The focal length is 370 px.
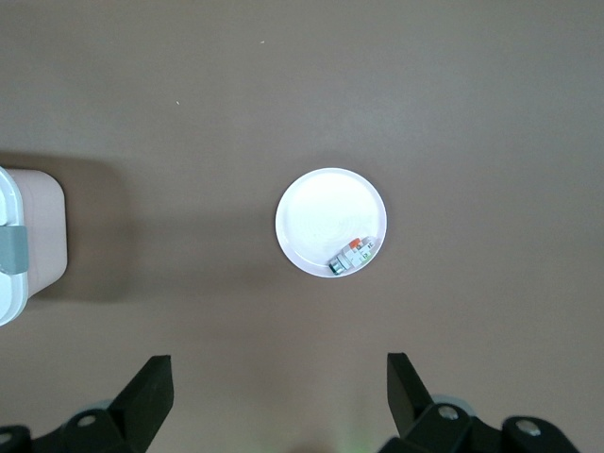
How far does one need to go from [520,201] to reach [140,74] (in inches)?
26.18

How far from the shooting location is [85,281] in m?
0.649

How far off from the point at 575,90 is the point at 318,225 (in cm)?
46.7

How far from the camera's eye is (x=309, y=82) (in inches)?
23.09

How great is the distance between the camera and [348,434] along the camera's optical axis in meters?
0.694

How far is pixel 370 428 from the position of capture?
0.691 meters

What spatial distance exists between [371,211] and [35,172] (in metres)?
0.551

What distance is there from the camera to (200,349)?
0.668 meters

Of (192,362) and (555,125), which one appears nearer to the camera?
(555,125)

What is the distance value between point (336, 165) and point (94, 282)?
1.558 ft

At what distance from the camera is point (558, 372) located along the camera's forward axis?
66.5cm

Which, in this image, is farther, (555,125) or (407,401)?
(555,125)

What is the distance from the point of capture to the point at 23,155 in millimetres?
612

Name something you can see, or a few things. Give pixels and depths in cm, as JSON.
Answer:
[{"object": "pink plate", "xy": [315, 213], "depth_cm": 61.6}, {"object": "white lidded box", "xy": [14, 244], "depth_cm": 47.9}]

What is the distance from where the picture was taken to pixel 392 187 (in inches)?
24.12

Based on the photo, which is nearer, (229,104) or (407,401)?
(407,401)

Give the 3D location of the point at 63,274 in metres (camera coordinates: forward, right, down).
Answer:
(0.645, -0.429, 0.082)

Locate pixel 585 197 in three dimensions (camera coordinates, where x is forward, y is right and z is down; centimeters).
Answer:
(61.1, 47.5, -5.1)
